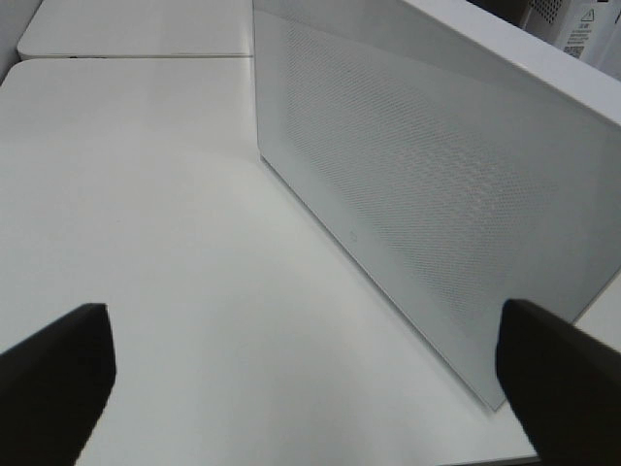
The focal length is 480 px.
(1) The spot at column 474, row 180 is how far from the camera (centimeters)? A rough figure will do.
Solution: 28
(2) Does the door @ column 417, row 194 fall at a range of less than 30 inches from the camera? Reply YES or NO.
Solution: YES.
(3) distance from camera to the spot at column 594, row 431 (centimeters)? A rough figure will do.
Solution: 9
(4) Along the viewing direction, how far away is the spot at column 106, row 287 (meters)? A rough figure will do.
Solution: 0.43
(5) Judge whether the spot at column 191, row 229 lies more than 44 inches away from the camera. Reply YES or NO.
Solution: NO.
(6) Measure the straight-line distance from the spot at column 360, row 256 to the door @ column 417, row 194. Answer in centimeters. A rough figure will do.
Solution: 13
